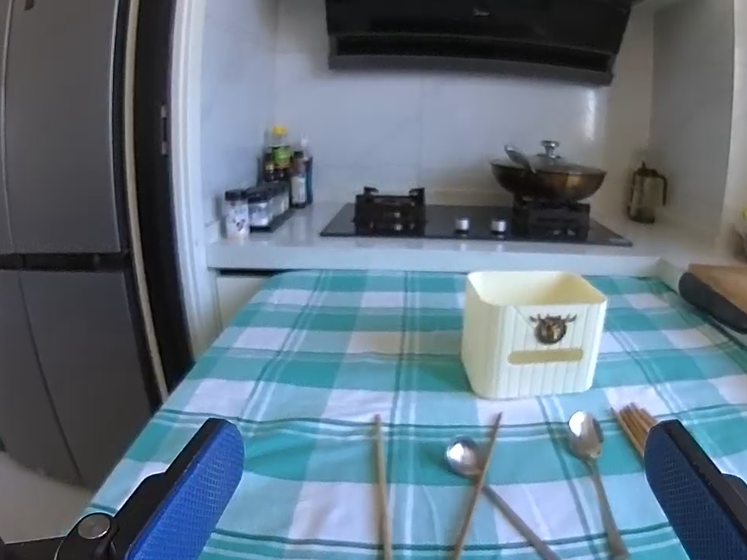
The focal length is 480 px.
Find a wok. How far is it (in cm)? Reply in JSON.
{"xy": [543, 174], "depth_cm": 112.4}
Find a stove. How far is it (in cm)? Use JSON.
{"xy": [530, 220], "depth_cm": 121.3}
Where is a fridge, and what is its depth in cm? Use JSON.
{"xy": [62, 80], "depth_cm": 75.6}
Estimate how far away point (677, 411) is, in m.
0.54
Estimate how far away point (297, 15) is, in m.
1.31
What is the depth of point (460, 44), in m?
1.27
